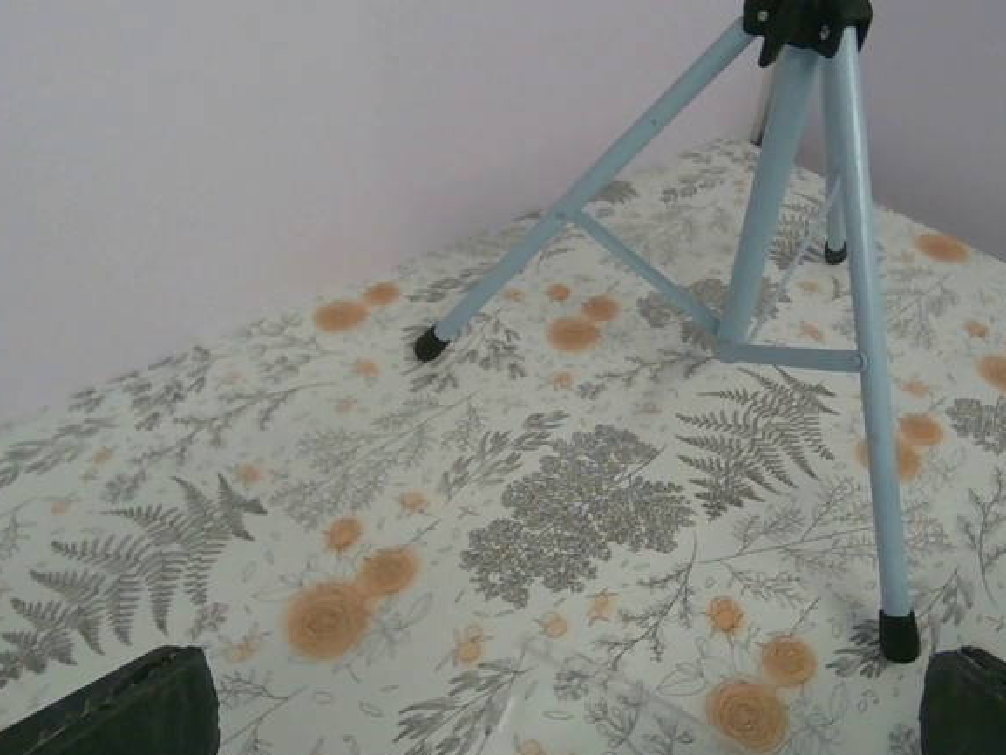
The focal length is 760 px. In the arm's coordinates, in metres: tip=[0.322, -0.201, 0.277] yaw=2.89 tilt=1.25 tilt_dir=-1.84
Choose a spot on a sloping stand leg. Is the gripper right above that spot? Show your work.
Sloping stand leg: pixel (801, 44)
Going straight down, the gripper lands: below the image
Offset right in the image ≈ 0.114 m
Offset up in the image ≈ 0.333 m
Image right, in the arm's axes = (cos(yaw), sin(yaw)) = (cos(2.89), sin(2.89)) = (-0.969, 0.249)
Image up, in the arm's axes = (-sin(yaw), cos(yaw)) = (-0.249, -0.969)
Move = offset right × image right + offset up × image up = 0.114 × (-0.969, 0.249) + 0.333 × (-0.249, -0.969) = (-0.193, -0.294) m
Goal = tip + move = (0.322, -0.201) + (-0.193, -0.294) = (0.129, -0.495) m
Length of the move = √((-0.193)² + (-0.294)²) = 0.352 m
Lined up (within 0.02 m)? 0.352 ≥ 0.02, so no
